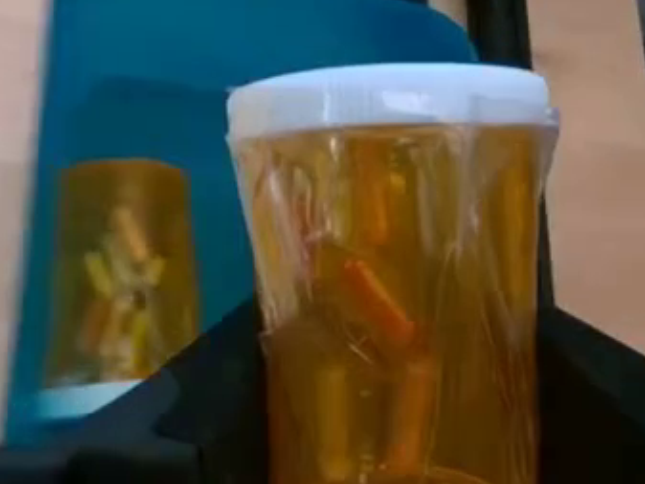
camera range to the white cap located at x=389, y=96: 0.066 m
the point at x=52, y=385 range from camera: 0.138 m
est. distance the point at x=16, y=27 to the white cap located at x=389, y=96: 0.188 m
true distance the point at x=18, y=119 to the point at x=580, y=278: 0.253 m
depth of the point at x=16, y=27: 0.208 m
